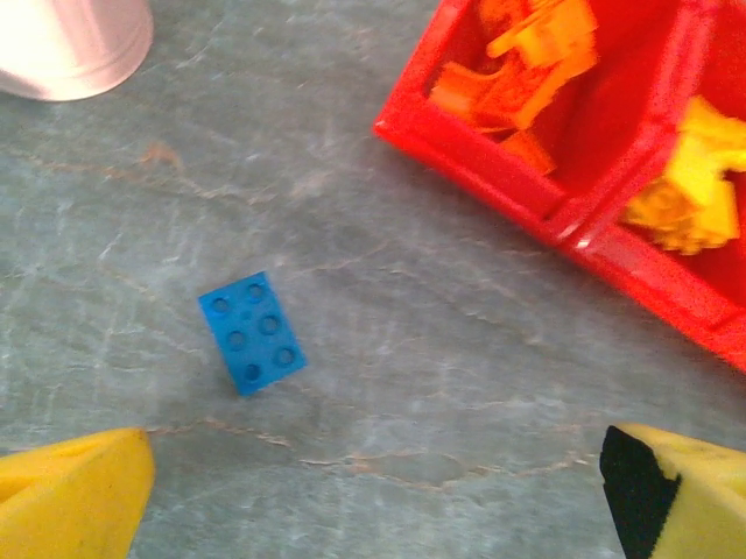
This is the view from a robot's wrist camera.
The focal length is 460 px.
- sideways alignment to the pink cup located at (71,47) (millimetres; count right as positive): -130
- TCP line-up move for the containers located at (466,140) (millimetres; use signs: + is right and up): (46, 35)
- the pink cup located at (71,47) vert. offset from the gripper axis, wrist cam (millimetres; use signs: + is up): 77
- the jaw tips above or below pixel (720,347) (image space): below
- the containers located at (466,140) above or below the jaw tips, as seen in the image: above
